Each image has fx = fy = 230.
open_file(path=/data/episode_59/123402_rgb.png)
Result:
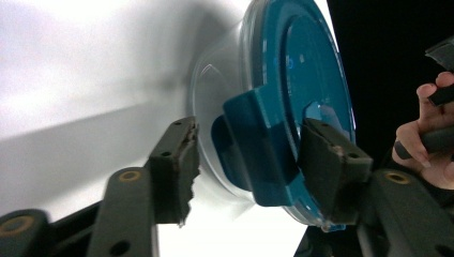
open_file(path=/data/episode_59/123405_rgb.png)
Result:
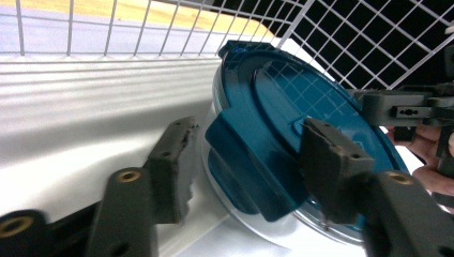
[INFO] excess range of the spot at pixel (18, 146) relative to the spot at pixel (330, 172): 1.6 inches
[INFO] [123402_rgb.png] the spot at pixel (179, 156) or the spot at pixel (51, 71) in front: the spot at pixel (179, 156)
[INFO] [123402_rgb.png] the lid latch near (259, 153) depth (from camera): 3.4 inches
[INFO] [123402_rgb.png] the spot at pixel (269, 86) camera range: 3.4 inches
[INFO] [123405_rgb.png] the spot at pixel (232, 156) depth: 3.8 inches
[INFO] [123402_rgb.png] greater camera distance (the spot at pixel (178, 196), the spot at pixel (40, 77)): the spot at pixel (40, 77)
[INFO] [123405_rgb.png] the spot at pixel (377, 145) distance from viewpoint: 6.9 inches
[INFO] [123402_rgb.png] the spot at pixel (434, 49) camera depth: 8.1 inches
